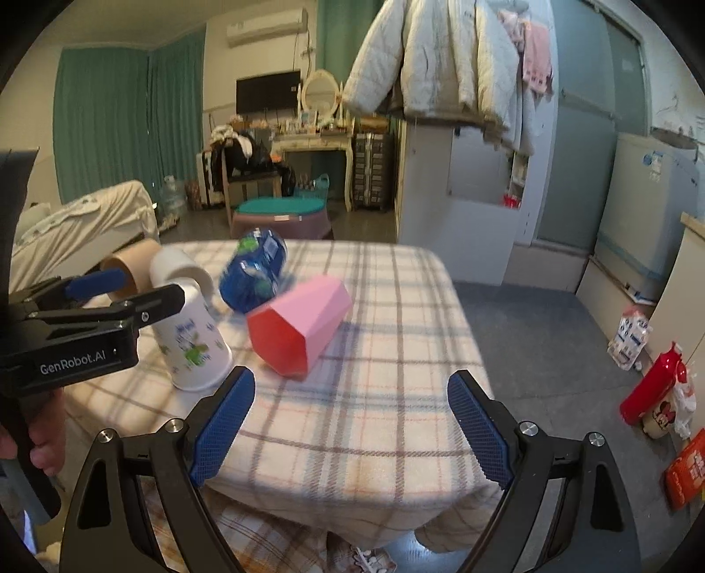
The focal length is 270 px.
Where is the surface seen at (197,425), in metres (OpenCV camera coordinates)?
(-0.049, 0.041, 0.068)

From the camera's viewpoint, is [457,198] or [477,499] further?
[457,198]

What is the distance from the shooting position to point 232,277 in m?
0.274

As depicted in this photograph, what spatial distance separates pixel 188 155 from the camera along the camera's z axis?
2.661 m

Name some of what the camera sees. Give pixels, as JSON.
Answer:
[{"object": "red bottle", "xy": [652, 383]}]

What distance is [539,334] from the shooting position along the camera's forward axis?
1017 mm

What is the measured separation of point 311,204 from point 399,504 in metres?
0.870

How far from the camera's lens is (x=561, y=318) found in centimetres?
111.3

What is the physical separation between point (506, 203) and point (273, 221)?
115.9cm

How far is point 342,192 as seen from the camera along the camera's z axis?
8.083 feet

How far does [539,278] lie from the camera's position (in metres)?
1.325

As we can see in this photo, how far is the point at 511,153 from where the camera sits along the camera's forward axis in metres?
1.129

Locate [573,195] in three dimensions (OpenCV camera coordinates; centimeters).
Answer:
(120.7, -55.0, 103.7)

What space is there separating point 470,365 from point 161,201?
125.53 inches

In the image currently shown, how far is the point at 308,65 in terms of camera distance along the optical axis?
197.8 centimetres

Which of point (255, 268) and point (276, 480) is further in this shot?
point (255, 268)

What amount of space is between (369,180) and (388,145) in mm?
361

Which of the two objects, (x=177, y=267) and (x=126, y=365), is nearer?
(x=126, y=365)
